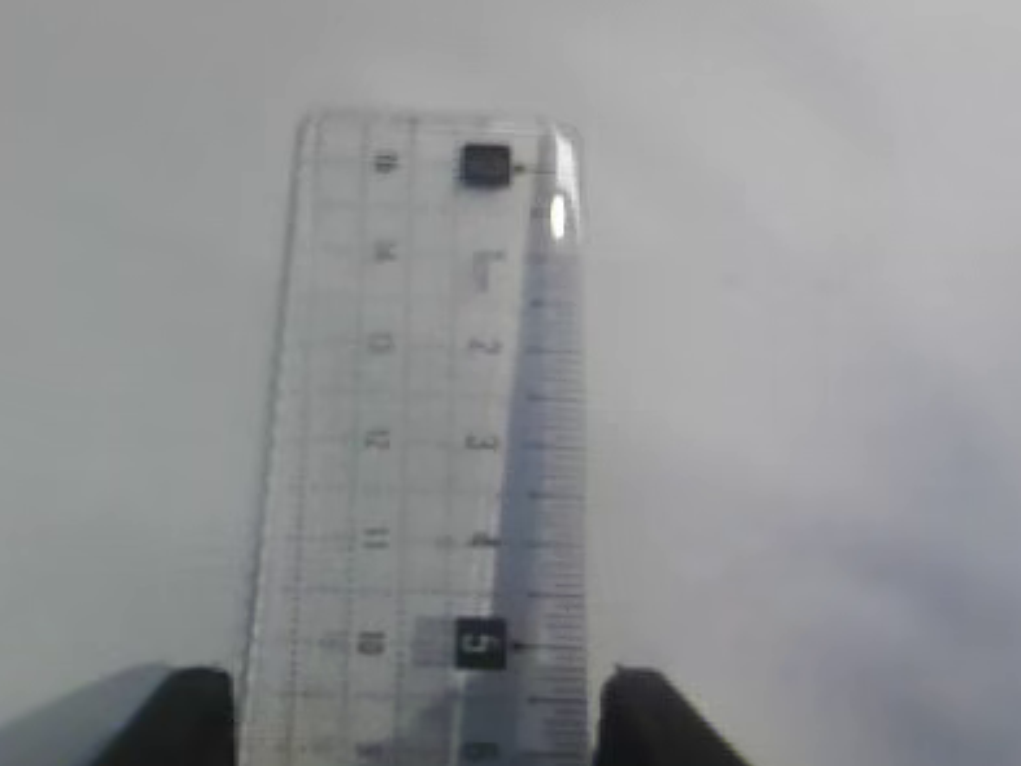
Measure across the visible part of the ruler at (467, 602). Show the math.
Real span ≈ 3.3 cm
Edge pixels: (255, 594), (582, 607)
Span in the image = √((582 - 255)² + (607 - 594)²) = 327 px
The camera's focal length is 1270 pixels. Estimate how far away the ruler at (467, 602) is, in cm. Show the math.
Distance from the camera = focal length × real span / span in the image = 1270 × 3.3 / 327 = 12.8 cm
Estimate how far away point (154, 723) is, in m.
0.106
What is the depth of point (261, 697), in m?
0.126
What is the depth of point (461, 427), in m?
0.132
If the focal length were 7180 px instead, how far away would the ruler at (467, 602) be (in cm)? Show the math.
Distance from the camera = focal length × real span / span in the image = 7180 × 3.3 / 327 = 72.5 cm
